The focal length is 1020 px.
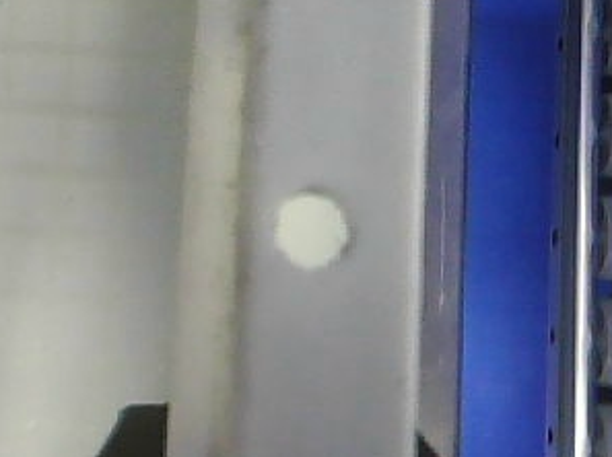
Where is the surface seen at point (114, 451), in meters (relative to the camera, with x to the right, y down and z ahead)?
(-0.019, 0.022, 0.103)

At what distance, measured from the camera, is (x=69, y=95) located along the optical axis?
0.292 metres

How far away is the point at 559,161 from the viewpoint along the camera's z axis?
1.171 ft

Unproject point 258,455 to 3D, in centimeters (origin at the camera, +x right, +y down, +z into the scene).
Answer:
(-0.4, 1.7, 7.6)

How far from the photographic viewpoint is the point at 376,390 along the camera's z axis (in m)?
0.079

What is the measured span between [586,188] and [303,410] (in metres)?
0.297

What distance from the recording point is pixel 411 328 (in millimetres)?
80

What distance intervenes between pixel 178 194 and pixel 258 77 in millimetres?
207

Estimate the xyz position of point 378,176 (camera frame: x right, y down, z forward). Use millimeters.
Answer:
(6, -4, 81)

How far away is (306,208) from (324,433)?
0.057 ft

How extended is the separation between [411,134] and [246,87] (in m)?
0.014

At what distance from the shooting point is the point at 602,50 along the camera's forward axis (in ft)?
1.209

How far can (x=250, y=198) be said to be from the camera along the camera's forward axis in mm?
81

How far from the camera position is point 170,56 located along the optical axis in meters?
0.292

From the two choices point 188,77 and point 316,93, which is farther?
point 188,77

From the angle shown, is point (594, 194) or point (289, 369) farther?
point (594, 194)

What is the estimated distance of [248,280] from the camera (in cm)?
8.1

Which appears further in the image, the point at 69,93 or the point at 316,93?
the point at 69,93

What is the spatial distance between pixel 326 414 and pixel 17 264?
0.223m

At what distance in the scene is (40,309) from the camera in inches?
11.18

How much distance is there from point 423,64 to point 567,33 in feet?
0.976
